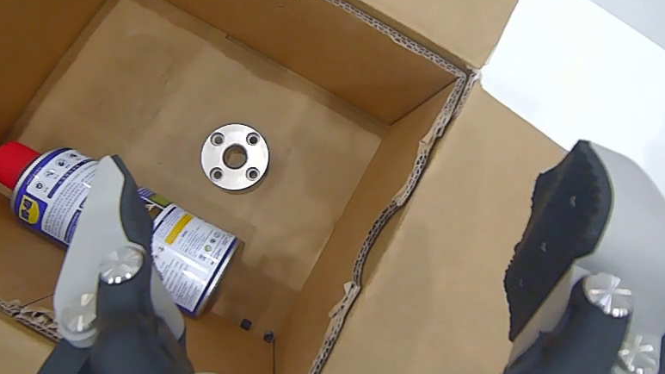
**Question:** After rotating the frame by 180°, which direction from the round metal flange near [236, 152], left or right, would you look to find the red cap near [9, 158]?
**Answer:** right

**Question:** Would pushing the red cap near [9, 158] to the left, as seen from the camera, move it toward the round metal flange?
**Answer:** no

